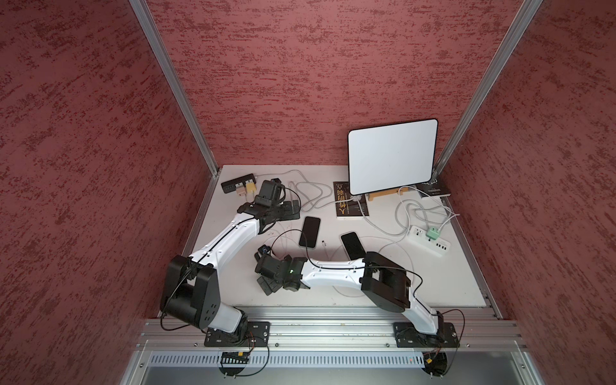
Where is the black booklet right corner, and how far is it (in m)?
(435, 188), 1.142 m
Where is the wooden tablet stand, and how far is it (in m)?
(371, 196), 1.087 m
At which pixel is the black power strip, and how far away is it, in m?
(229, 186), 1.115 m
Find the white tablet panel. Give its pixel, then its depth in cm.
(392, 156), 102.8 cm
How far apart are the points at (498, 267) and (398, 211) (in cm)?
40.5
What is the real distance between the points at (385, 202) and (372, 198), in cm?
6.7
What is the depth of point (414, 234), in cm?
97.2
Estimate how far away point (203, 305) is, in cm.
42.5
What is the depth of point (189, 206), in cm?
104.2
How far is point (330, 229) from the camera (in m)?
0.999
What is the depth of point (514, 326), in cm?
78.1
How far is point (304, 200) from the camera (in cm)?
111.4
